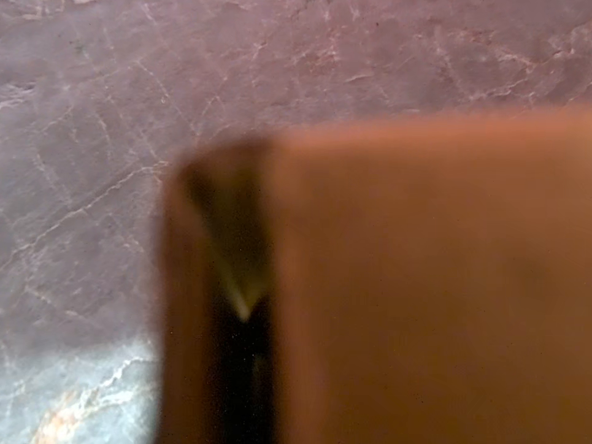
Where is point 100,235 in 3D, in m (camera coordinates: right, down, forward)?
(-0.070, 0.004, 0.143)

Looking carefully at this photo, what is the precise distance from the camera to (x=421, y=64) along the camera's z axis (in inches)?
6.80

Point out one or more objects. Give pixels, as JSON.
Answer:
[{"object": "folded cardboard", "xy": [542, 335]}]

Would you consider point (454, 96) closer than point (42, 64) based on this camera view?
No

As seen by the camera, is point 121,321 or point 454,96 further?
point 454,96

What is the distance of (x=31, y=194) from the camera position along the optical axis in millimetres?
138

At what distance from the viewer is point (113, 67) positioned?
0.14m

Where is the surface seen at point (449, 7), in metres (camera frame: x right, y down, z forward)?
(0.065, -0.086, 0.176)

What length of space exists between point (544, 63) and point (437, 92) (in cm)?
5.3

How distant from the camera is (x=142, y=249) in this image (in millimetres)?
146

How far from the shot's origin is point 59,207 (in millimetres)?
140

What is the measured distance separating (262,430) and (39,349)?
9.5 centimetres

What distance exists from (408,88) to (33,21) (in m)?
0.14

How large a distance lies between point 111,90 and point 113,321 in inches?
3.06

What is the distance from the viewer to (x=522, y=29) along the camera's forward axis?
184 mm

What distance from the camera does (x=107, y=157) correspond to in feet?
0.47

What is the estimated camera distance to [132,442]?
0.14m
